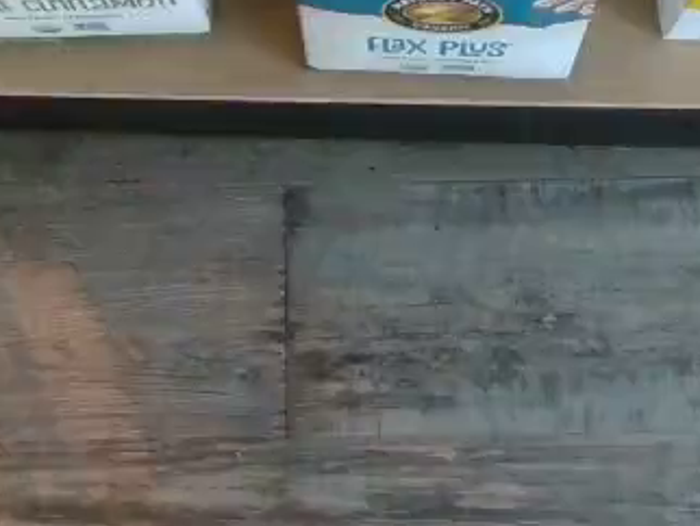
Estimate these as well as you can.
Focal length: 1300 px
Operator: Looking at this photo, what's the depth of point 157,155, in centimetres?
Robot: Point 157,155 sits about 69.9 centimetres away.
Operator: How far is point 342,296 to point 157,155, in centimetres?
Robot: Estimated: 12.5 centimetres.
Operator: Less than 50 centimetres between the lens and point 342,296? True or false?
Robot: False
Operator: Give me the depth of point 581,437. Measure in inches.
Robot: The depth is 26.1 inches.
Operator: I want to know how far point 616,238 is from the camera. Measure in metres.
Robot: Depth: 0.681 metres.
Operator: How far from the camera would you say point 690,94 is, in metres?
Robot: Maybe 0.618 metres.
